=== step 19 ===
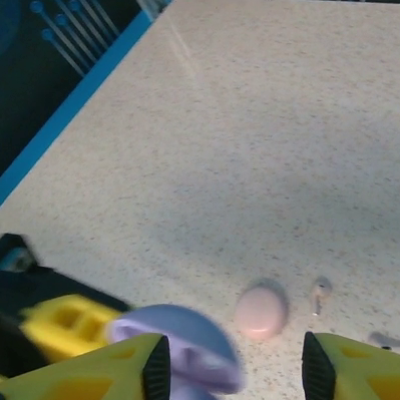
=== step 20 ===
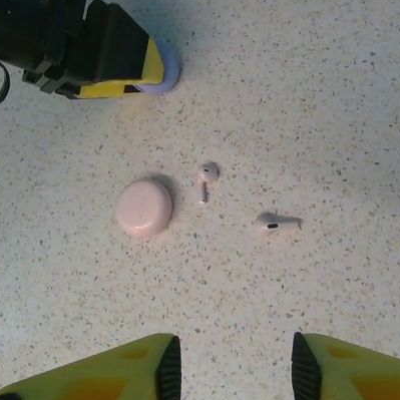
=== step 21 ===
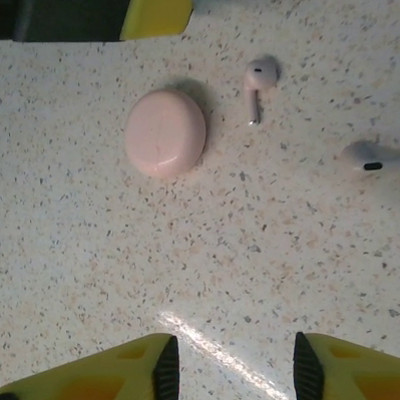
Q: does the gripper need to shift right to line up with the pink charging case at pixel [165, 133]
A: no
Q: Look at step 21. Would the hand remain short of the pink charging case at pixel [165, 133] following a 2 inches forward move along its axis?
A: yes
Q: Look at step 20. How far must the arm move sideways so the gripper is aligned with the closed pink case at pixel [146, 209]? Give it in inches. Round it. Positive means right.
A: -3
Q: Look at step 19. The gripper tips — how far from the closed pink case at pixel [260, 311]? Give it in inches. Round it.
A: 11
